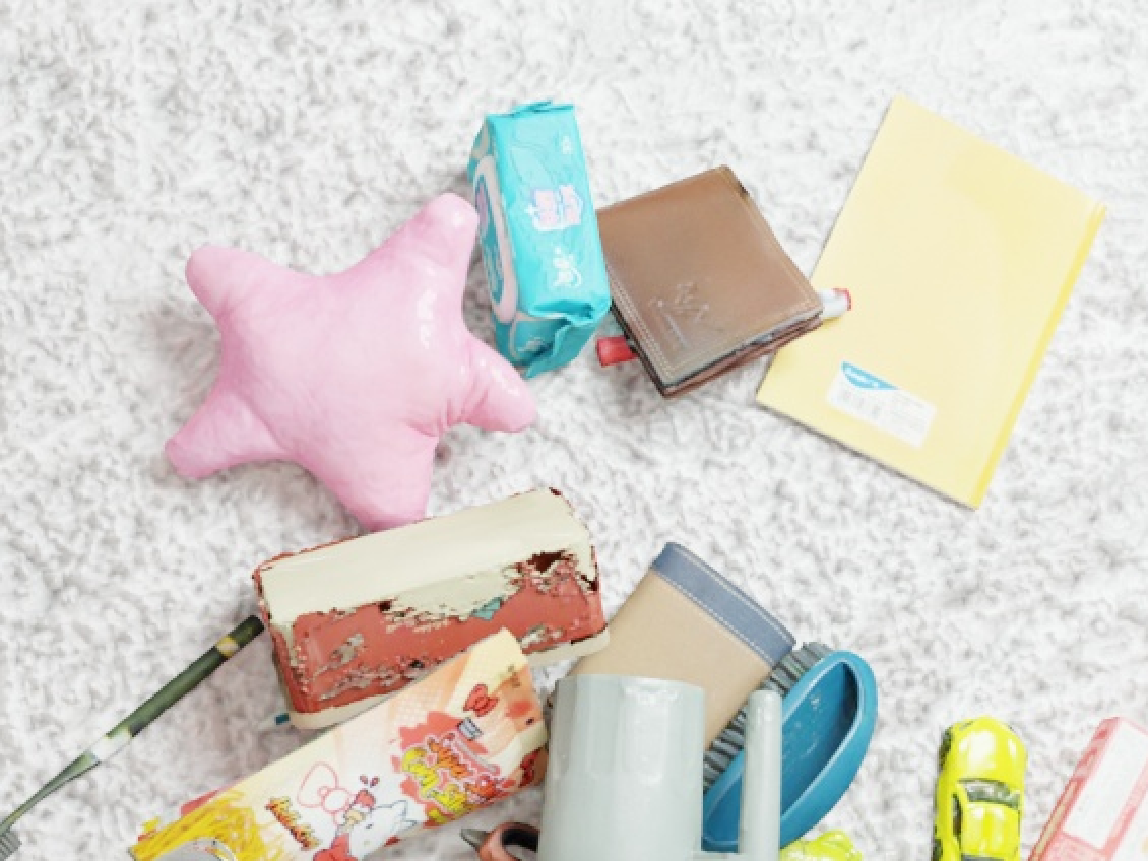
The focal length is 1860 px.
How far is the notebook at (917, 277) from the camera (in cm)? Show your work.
Endpoints: (1006, 151), (864, 456)
Real span ≈ 19.4 cm
Span in the image = sqrt((1006 - 864)^2 + (456 - 151)^2) = 336 px
Depth = focal length * real span / span in the image = 1860 * 19.4 / 336 = 107.4 cm
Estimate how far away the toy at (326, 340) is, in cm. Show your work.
Endpoints: (187, 420), (536, 420)
Real span ≈ 18.1 cm
Span in the image = 536 - 187 = 349 px
Depth = focal length * real span / span in the image = 1860 * 18.1 / 349 = 96.5 cm
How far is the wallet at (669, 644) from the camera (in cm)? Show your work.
Endpoints: (676, 544), (574, 678)
Real span ≈ 9.1 cm
Span in the image = sqrt((676 - 574)^2 + (678 - 544)^2) = 168 px
Depth = focal length * real span / span in the image = 1860 * 9.1 / 168 = 100.8 cm
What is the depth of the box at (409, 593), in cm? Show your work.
Endpoints: (271, 651), (598, 561)
Real span ≈ 17.1 cm
Span in the image = sqrt((598 - 271)^2 + (651 - 561)^2) = 339 px
Depth = focal length * real span / span in the image = 1860 * 17.1 / 339 = 93.8 cm
